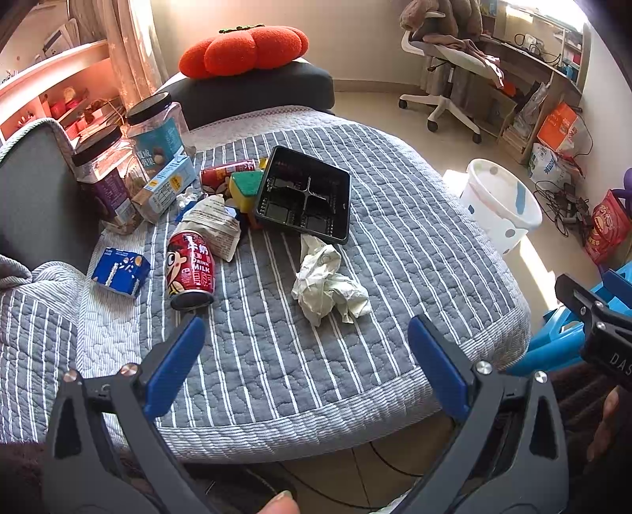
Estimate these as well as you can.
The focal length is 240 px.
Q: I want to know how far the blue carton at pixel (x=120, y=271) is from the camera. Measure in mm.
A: 255 millimetres
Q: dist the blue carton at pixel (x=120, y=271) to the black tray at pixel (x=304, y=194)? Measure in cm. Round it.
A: 26 centimetres
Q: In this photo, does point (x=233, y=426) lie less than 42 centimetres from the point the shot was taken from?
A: yes
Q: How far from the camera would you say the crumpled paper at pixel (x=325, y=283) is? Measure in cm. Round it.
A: 23 centimetres
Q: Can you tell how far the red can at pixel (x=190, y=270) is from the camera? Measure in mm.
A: 234 millimetres
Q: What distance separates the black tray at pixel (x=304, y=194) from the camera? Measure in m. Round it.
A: 0.29 metres
